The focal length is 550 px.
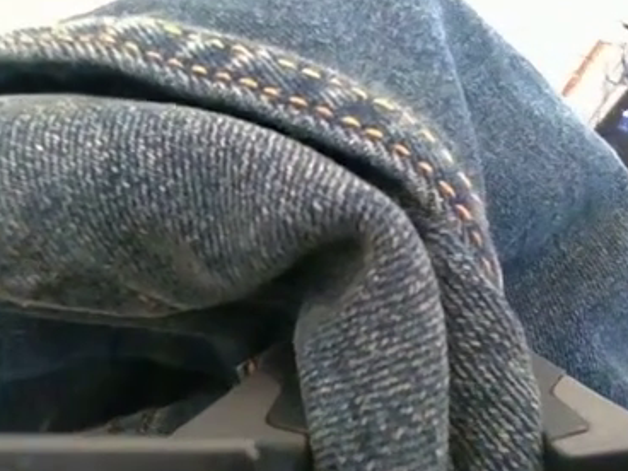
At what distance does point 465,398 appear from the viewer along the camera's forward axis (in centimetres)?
6.9

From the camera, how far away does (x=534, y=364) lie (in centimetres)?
7.5

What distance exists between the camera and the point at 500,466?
0.064 m

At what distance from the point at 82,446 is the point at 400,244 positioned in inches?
1.76

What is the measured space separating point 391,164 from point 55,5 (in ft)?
7.580

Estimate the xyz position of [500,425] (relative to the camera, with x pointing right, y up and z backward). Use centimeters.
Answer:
(2.3, -2.3, -6.7)

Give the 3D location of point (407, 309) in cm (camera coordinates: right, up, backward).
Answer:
(1.1, -0.9, -6.8)

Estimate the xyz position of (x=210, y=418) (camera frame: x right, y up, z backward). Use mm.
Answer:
(-11, -21, -62)

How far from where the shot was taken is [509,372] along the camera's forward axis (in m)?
0.069

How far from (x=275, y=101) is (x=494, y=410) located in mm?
49

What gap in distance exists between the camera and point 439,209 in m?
0.075

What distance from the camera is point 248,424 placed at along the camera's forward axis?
6.1cm

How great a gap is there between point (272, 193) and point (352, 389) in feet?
0.086

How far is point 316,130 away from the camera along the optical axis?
7.5cm

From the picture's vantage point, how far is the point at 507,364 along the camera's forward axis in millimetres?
70

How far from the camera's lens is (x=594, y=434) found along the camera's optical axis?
0.058m

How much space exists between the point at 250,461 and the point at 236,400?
3.3 centimetres
